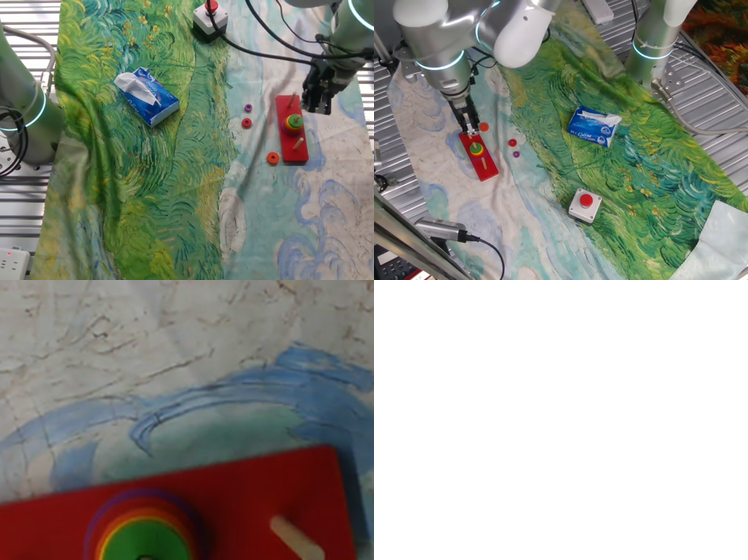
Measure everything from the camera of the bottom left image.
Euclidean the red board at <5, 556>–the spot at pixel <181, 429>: 93 millimeters
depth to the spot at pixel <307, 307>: 339 millimeters
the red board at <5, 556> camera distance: 322 millimeters
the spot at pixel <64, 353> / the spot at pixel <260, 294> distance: 91 millimeters
